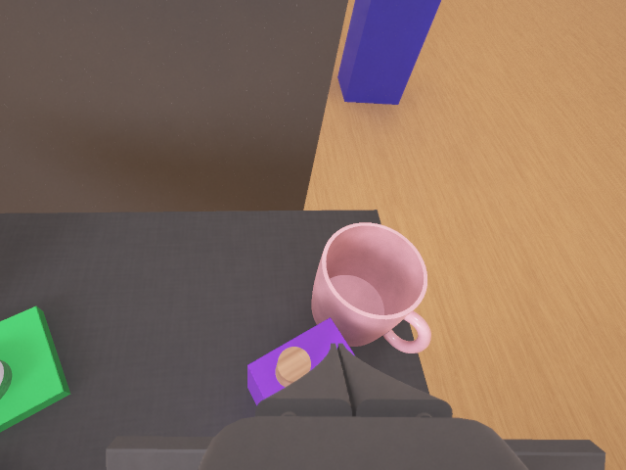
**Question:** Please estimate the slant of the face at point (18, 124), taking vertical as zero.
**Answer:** 0°

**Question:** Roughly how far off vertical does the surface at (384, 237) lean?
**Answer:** 0°

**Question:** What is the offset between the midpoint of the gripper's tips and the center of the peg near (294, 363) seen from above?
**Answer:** 1.6 centimeters

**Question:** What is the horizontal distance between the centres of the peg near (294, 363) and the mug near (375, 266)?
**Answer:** 10.1 centimeters

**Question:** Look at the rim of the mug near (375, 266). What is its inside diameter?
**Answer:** 7.9 centimeters

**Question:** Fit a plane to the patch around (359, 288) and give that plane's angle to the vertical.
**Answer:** 90°

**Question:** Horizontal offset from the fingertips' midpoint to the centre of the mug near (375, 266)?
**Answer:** 10.2 centimeters

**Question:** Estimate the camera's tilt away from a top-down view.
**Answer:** 35°

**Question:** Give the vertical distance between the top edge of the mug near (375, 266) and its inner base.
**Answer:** 8.3 centimeters

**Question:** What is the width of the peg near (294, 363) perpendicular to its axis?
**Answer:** 2.0 centimeters

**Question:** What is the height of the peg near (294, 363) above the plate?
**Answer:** 2.1 centimeters

